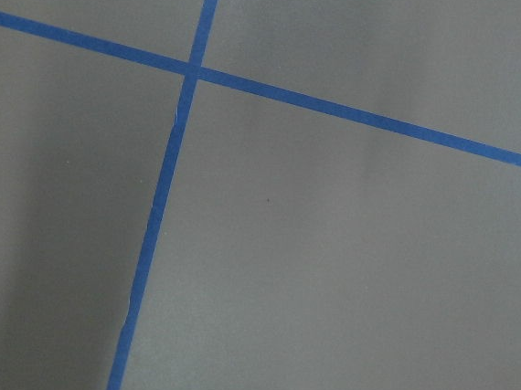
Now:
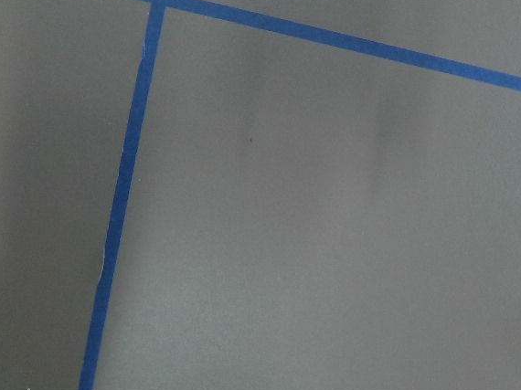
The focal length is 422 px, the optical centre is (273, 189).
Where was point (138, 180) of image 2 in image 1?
[164, 233]
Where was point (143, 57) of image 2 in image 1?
[174, 122]
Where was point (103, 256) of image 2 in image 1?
[128, 302]
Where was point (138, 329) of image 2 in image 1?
[156, 371]
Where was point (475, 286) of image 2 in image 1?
[467, 340]
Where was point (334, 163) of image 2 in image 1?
[342, 223]
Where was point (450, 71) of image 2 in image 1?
[448, 144]
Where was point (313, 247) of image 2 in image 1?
[321, 300]
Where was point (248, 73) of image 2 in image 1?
[268, 140]
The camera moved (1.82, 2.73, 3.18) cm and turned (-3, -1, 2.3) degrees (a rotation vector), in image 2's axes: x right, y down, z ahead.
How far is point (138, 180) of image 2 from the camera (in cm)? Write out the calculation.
Match in image 1: (164, 233)
Lens distortion: small
With the camera's turn undone = (164, 233) rotated by (3, 1, -2.3) degrees = (174, 215)
Disparity in x = 174 - 138 = 36 px
Pixels from centre = 174 - 273 = -99 px
Depth = (focal length · move right - pixels from centre · move ahead) / disparity = (422 · 1.82 - (-99) · 3.18) / 36 = (768.04 - (-314.82)) / 36 = 1082.86 / 36 = 30.1 cm
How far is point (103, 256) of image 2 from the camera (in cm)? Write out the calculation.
Match in image 1: (128, 302)
Lens distortion: small
With the camera's turn undone = (128, 302) rotated by (3, 1, -2.3) degrees = (142, 284)
Disparity in x = 142 - 103 = 39 px
Pixels from centre = 142 - 273 = -131 px
Depth = (focal length · move right - pixels from centre · move ahead) / disparity = (422 · 1.82 - (-131) · 3.18) / 39 = (768.04 - (-416.58)) / 39 = 1184.62 / 39 = 30.4 cm
